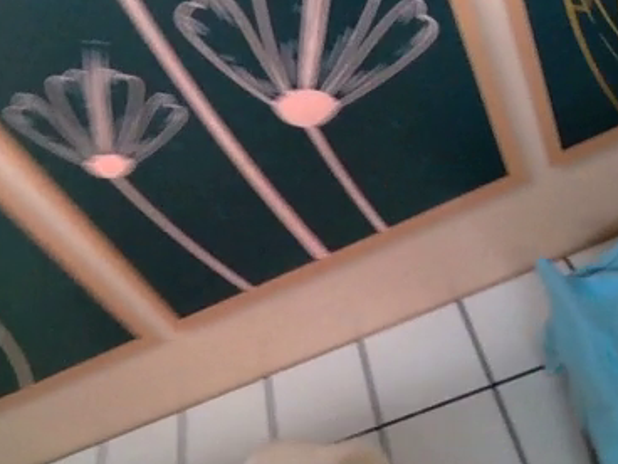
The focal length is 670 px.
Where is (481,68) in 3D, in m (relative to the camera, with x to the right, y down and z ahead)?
(0.119, -0.113, 0.471)

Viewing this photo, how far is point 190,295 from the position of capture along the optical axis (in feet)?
1.874

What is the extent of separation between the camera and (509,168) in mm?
528

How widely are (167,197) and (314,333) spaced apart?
20.2cm

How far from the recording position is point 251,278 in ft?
1.865

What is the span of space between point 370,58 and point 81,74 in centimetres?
19.3

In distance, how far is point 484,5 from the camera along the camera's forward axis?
0.444m

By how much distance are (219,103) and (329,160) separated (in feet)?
0.311

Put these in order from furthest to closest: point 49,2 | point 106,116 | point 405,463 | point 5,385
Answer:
point 5,385, point 405,463, point 106,116, point 49,2

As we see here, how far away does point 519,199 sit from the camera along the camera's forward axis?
0.549 metres

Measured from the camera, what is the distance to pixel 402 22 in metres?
0.444

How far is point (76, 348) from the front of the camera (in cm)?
59.7

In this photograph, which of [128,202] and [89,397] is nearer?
[128,202]

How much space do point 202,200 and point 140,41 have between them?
13.2 centimetres

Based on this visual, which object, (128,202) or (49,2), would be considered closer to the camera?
(49,2)

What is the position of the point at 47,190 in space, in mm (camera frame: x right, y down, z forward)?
(-195, -31, 489)

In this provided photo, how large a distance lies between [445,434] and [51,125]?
38.0 cm

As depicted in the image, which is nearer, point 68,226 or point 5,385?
point 68,226

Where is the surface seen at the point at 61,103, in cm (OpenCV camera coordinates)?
(-16.8, -8.7, 44.7)

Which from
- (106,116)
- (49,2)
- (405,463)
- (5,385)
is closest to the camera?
(49,2)

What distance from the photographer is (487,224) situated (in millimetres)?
562

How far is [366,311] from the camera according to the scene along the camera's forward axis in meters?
0.611

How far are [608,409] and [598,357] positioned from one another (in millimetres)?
33
